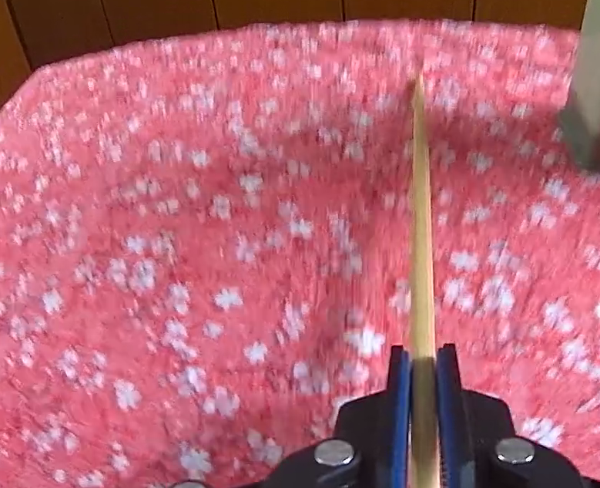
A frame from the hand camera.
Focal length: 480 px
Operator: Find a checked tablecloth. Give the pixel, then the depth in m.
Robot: This image doesn't seem to have a checked tablecloth in it.
Operator: Point to the bamboo chopstick, then give the depth in m.
Robot: x=421, y=220, 0.159m
Operator: What distance separates the surface at x=181, y=365 from the surface at x=521, y=259? Tell me briefly.
Robot: Close to 0.138m.
Operator: I want to know how far the surface at x=404, y=73 is from the pink flowered tablecloth near x=117, y=282. Tell me briefly.
Robot: About 0.205m, straight-line.
Operator: Compared with the surface at x=541, y=13, is the surface at x=509, y=281 closer to the camera?
Robot: Yes.
